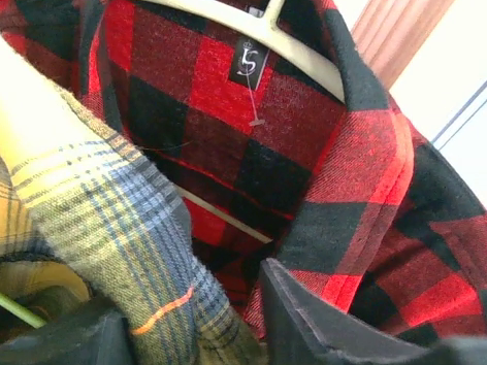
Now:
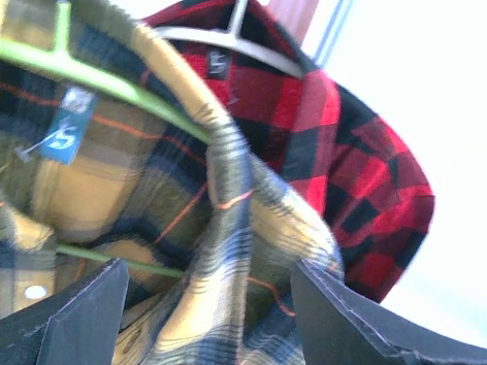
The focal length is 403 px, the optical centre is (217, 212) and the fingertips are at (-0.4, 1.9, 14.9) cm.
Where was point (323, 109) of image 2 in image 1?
[379, 178]
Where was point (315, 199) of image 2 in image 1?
[335, 302]
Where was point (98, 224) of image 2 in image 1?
out of view
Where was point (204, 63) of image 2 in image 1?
[231, 57]
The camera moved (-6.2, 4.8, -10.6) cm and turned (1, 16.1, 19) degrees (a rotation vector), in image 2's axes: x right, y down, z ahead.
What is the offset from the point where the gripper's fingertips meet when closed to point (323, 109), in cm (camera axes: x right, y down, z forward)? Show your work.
Same point in image 1: (379, 178)
Lens distortion: small
Without the rotation = (379, 178) rotated by (-1, -16.1, -19) degrees = (243, 157)
Shift in x = 243 - 323 = -80 px
Pixels from centre = 243 - 217 = 26 px
Depth = (focal length × move right - pixels from centre × move ahead) / shift = (403 × (-6.2) - 26 × (-10.6)) / (-80) = (-2498.6 - (-275.6)) / (-80) = -2223 / (-80) = 27.8 cm
Right of the camera = (x - centre x) × depth / focal length = (323 - 217) × 27.8 / 403 = 7.3 cm
Down from the camera = (y - centre y) × depth / focal length = (109 - 212) × 27.8 / 403 = -7.1 cm
Offset = (right, down, depth) - fingertips = (7.3, -7.1, 27.8) - (-0.4, 1.9, 14.9) = (7.7, -9.0, 12.9) cm
Between the fingers? no
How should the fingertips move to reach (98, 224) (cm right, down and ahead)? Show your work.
Same point in image 1: out of view, so can't triangulate
Depth by eye ≈ 25.1 cm
Right of the camera = (x - centre x) × depth / focal length = (98 - 217) × 25.1 / 403 = -7.4 cm
Down from the camera = (y - centre y) × depth / focal length = (224 - 212) × 25.1 / 403 = 0.7 cm
Offset = (right, down, depth) - fingertips = (-7.4, 0.7, 25.1) - (-0.4, 1.9, 14.9) = (-7.0, -1.2, 10.2) cm
Between the fingers? no
